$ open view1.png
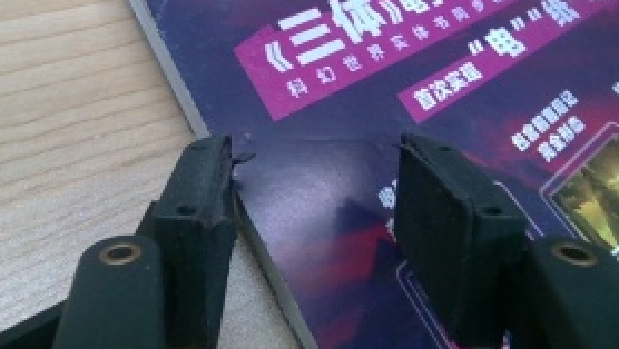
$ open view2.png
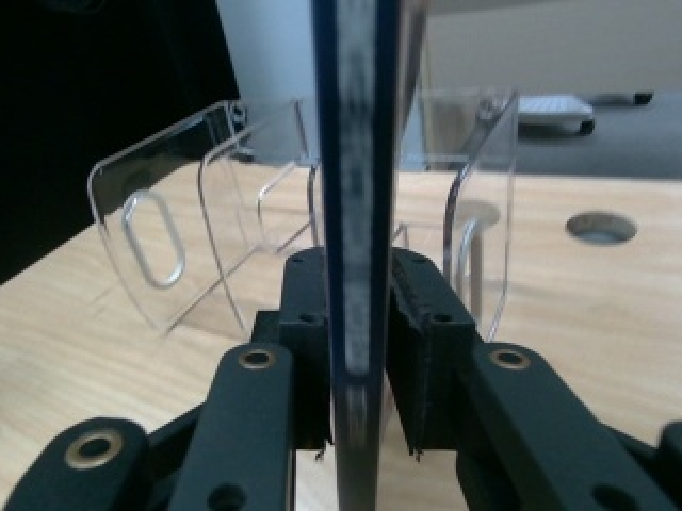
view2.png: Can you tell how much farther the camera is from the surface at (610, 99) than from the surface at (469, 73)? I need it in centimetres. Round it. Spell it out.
Sixty-three centimetres.
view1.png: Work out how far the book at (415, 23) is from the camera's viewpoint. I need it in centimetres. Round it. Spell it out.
Fifteen centimetres.
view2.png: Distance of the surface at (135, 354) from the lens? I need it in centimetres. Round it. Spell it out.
Thirty-six centimetres.
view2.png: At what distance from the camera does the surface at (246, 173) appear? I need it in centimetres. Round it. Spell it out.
Thirty-nine centimetres.
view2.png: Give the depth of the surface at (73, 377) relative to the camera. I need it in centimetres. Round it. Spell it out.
Thirty-five centimetres.
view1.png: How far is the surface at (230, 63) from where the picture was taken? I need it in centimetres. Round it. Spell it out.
Eleven centimetres.
